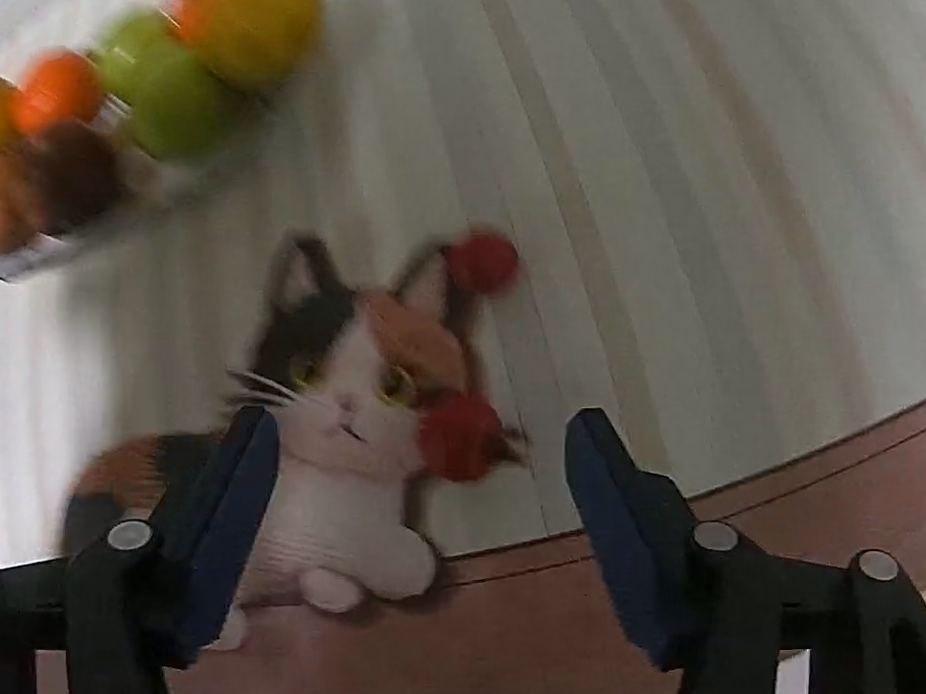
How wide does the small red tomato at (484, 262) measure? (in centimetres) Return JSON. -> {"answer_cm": 2.8}
